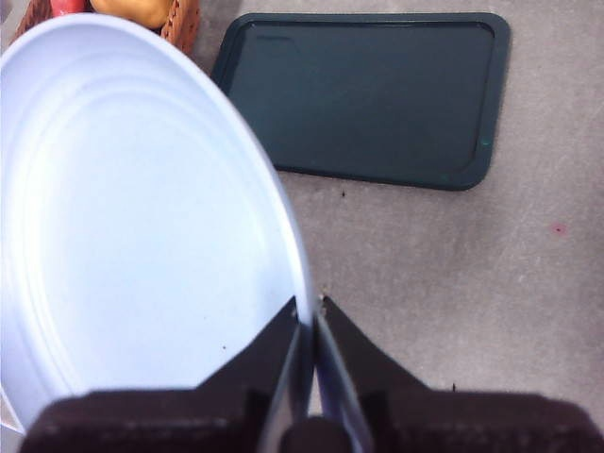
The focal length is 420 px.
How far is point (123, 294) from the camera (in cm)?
18.3
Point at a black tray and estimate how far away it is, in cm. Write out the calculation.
Location: (384, 98)
Edges: (212, 73), (497, 104)
Apparent span = √((497 − 212)² + (104 − 73)²) = 287 px
Actual span ≈ 27.1 cm
Distance from the camera = focal length × actual span / apparent span = 420 × 27.1 / 287 = 39.7 cm
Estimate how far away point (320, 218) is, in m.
0.355
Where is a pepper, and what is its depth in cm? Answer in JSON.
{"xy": [152, 16], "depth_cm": 42.4}
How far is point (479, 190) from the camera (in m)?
0.326
